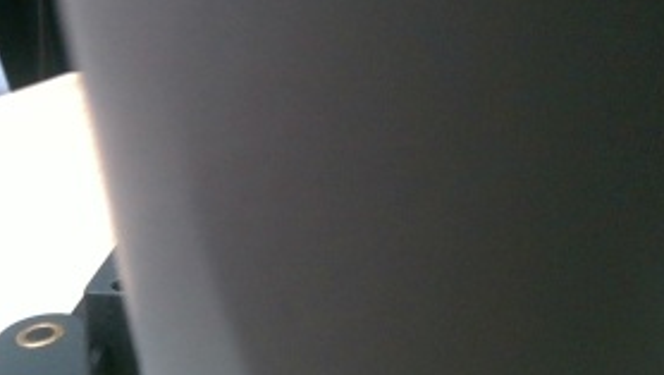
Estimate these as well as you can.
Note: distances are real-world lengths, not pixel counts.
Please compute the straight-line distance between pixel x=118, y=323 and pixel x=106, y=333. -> 0.3 centimetres.
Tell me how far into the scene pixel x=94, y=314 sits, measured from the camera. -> 8.7 centimetres.
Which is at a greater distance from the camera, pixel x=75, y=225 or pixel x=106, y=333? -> Pixel x=75, y=225.
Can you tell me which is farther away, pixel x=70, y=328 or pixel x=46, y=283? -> Pixel x=46, y=283.
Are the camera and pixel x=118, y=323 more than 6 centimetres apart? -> Yes.
